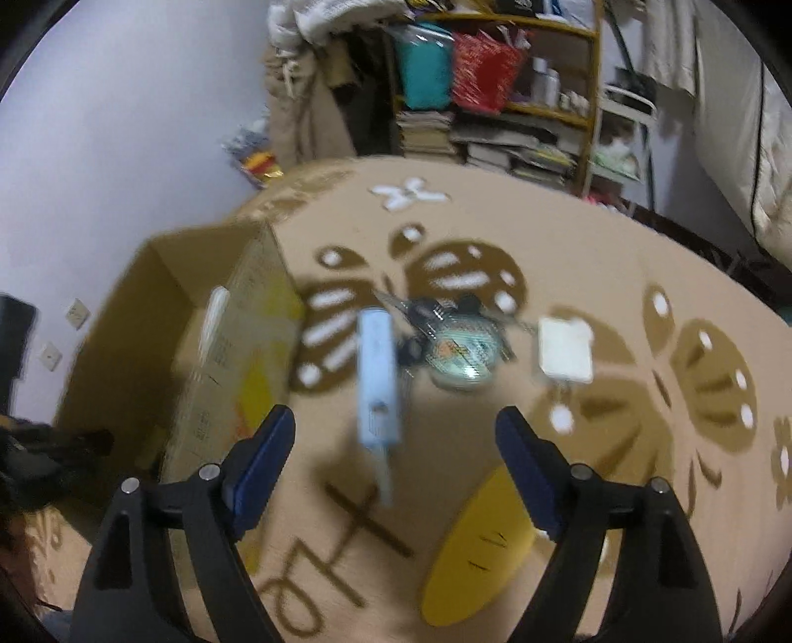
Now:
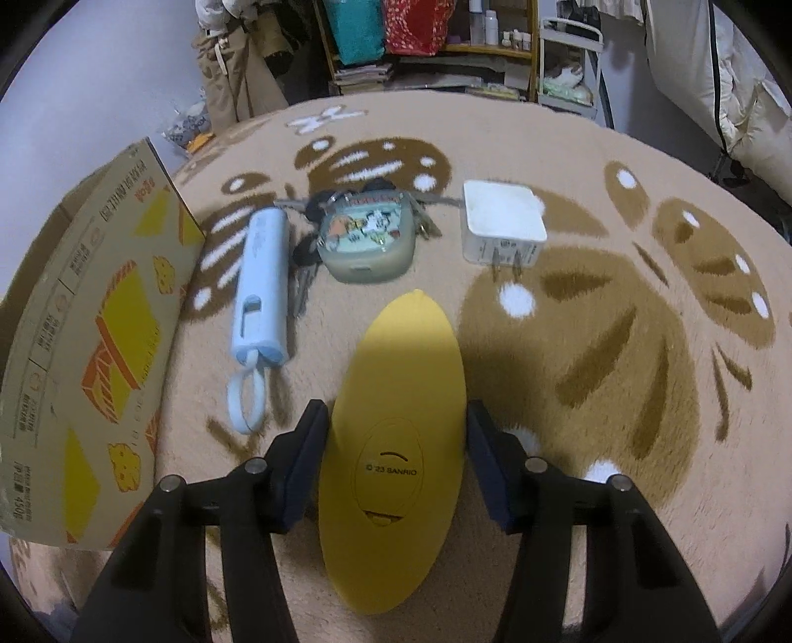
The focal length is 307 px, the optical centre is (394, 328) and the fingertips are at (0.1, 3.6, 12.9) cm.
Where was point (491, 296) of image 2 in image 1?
[546, 414]
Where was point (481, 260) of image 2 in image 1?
[542, 385]
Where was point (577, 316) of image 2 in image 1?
[599, 432]
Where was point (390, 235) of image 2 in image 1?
[487, 367]
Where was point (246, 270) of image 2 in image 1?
[366, 372]
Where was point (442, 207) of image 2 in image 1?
[517, 331]
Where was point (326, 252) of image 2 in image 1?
[437, 371]
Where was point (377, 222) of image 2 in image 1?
[477, 353]
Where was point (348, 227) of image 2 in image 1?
[453, 350]
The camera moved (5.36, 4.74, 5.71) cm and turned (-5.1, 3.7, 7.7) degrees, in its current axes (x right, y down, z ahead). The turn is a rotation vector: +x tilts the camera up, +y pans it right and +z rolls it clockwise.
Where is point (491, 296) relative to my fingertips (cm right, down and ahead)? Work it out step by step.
Match in image 1: (546, 414)
Lens distortion: too large to triangulate
Depth by eye ≈ 15.1 cm
Right of the camera ≈ 5.0 cm
Down from the camera ≈ -1.7 cm
Offset = (right, down, depth) - fingertips = (5.0, -1.7, 15.1) - (0.1, 3.6, 12.9) = (4.9, -5.3, 2.2) cm
Is that point where the fingertips would close? no
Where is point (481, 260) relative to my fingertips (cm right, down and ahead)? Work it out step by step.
Match in image 1: (542, 385)
Lens distortion: too large to triangulate
Depth by eye ≈ 16.0 cm
Right of the camera ≈ 4.8 cm
Down from the camera ≈ -3.7 cm
Offset = (right, down, depth) - fingertips = (4.8, -3.7, 16.0) - (0.1, 3.6, 12.9) = (4.7, -7.3, 3.1) cm
Is that point where the fingertips would close? no
